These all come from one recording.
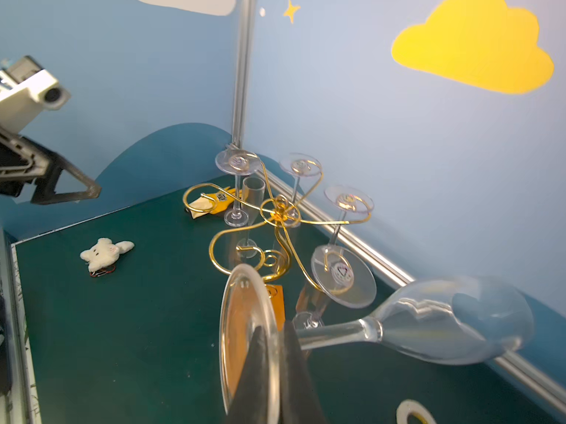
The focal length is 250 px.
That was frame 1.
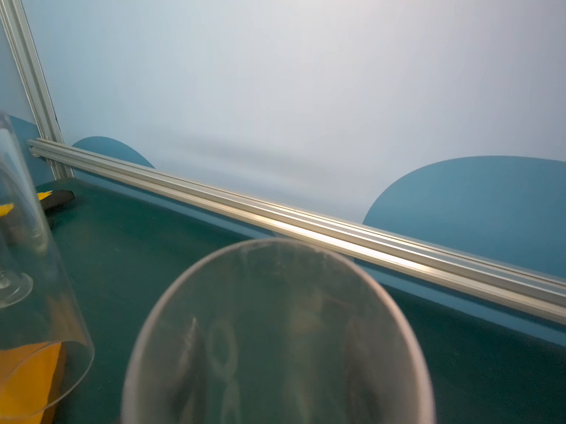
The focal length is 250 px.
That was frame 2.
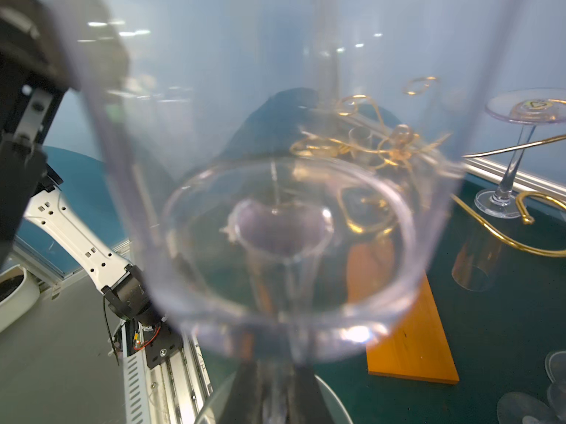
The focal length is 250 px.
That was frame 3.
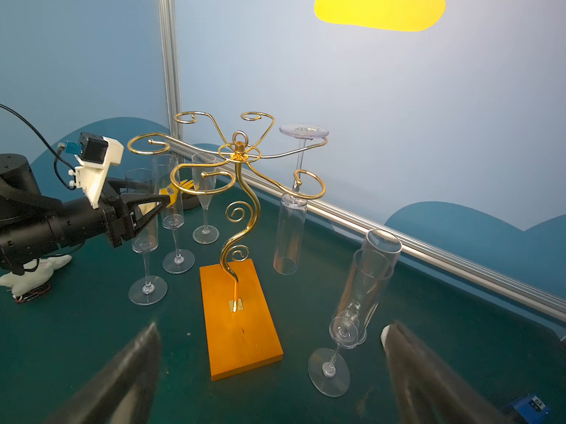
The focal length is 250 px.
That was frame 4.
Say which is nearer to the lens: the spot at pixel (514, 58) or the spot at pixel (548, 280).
the spot at pixel (514, 58)
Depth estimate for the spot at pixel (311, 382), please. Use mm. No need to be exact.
~426 mm
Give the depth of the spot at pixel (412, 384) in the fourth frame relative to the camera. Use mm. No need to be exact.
~87 mm
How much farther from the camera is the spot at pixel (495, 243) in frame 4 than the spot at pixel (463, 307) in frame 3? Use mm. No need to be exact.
128 mm
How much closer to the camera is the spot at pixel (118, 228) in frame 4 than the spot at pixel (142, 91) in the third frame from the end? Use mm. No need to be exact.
100 mm
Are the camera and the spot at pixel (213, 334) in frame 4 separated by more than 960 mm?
no
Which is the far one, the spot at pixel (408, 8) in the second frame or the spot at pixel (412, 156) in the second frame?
the spot at pixel (412, 156) in the second frame
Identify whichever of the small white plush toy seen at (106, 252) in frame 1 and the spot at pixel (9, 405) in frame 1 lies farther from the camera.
the small white plush toy seen at (106, 252) in frame 1
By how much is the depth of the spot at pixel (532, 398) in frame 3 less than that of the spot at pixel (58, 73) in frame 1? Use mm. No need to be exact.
154 mm
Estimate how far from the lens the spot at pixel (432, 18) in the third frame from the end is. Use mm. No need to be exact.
~243 mm
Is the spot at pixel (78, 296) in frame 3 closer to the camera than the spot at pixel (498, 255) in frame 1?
no
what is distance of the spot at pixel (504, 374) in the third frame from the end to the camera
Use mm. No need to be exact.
~271 mm
